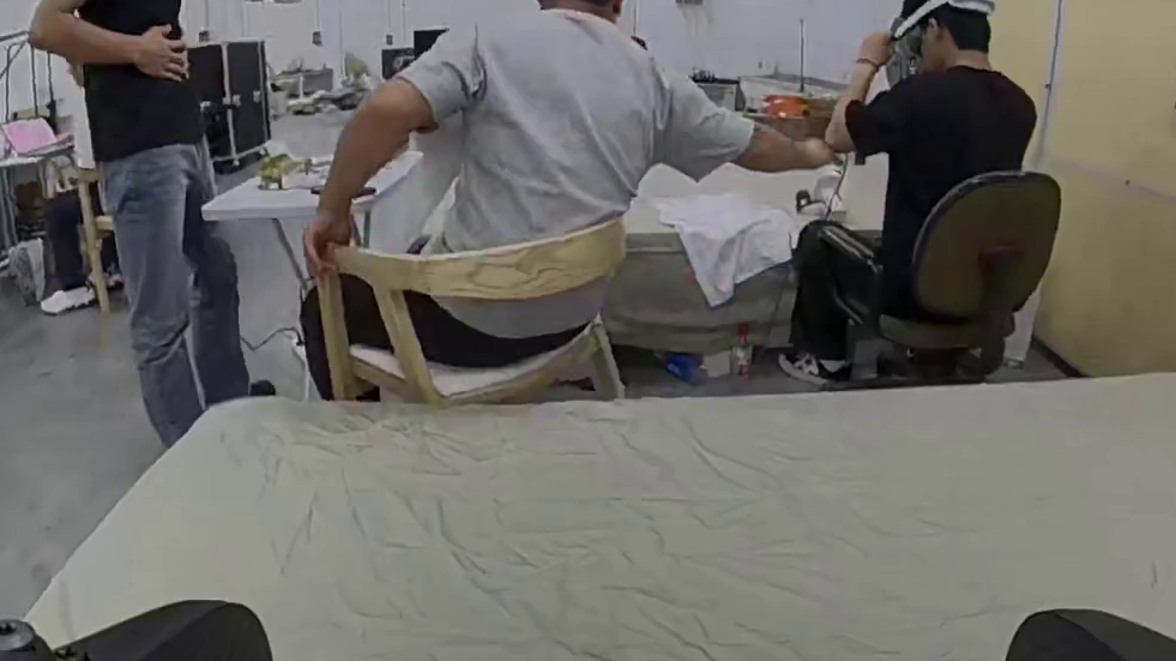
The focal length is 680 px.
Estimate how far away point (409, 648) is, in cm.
57.2
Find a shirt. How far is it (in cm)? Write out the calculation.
Pixel: (573, 113)
Opposite edges: (558, 8), (600, 224)
Span in the image = sqrt((600 - 558)**2 + (224 - 8)**2) = 220 px
Actual span ~ 38.5 cm
Distance from the camera = focal length * actual span / span in the image = 680 * 38.5 / 220 = 119.0 cm
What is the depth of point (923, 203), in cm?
151.3
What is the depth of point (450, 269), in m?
1.042
